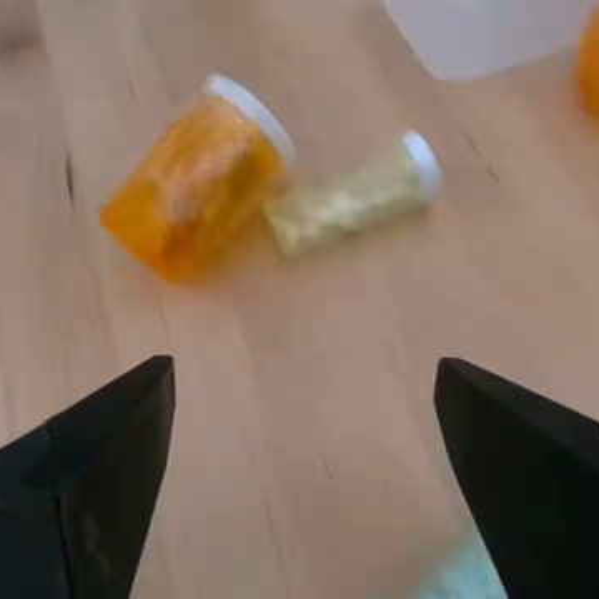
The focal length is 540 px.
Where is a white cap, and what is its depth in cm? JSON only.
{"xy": [416, 147], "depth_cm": 19.5}
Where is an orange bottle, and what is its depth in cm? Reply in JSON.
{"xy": [180, 210], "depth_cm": 18.2}
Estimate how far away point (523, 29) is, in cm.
22.8
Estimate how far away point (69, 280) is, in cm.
22.5
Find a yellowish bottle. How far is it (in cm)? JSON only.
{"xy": [316, 215], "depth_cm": 20.9}
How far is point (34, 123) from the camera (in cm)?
26.0
